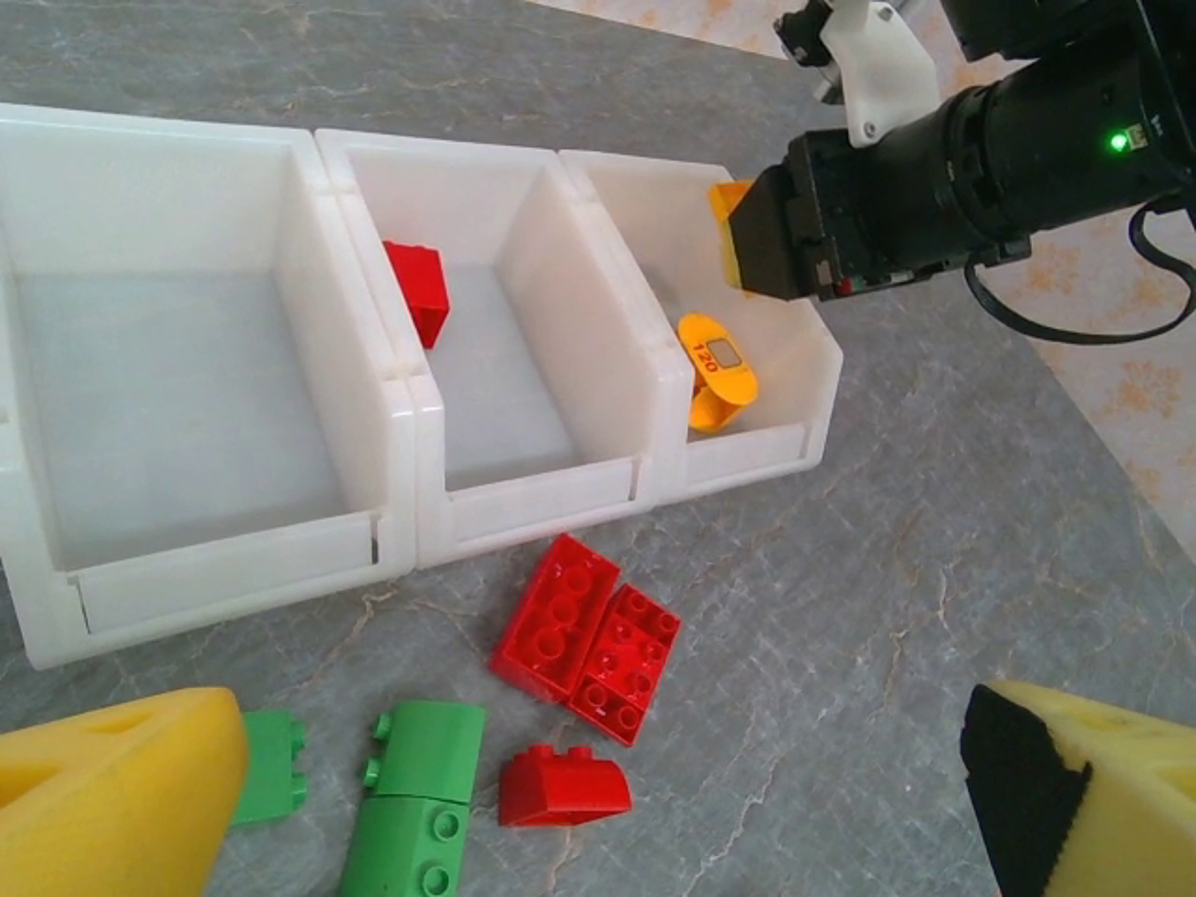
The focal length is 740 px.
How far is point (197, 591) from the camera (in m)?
0.24
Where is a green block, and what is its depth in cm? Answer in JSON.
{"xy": [275, 789], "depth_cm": 22.2}
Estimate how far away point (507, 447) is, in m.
0.36
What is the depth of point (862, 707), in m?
0.38
